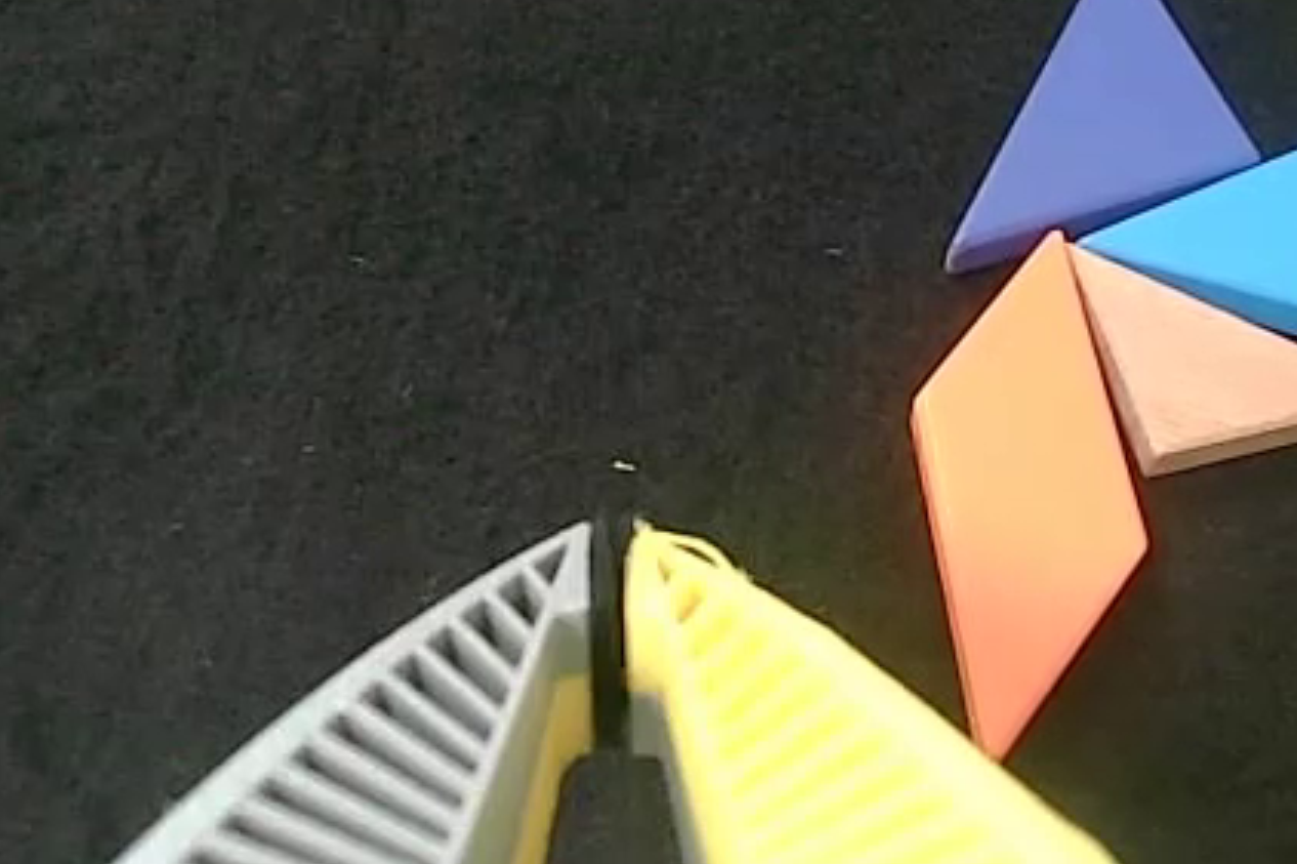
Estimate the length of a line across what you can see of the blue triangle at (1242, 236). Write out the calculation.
True span ≈ 2.3 cm
Edges: (1221, 182), (1281, 333)
Apparent span = √((1281 - 1221)² + (333 - 182)²) = 162 px
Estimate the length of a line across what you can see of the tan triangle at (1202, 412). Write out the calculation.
True span ≈ 2.2 cm
Edges: (1176, 472), (1243, 320)
Apparent span = √((1243 - 1176)² + (472 - 320)²) = 166 px
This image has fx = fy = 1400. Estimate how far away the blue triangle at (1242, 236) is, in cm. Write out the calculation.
Depth = focal length · true span / apparent span = 1400 · 2.3 / 162 = 19.9 cm
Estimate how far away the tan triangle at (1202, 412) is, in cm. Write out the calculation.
Depth = focal length · true span / apparent span = 1400 · 2.2 / 166 = 18.6 cm
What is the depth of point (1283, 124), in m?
0.206
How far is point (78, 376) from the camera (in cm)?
20.3
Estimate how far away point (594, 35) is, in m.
0.226
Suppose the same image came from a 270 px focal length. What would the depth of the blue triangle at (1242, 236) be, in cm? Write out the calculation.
Depth = focal length · true span / apparent span = 270 · 2.3 / 162 = 3.8 cm
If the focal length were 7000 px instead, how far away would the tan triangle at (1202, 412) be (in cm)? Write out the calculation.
Depth = focal length · true span / apparent span = 7000 · 2.2 / 166 = 92.8 cm
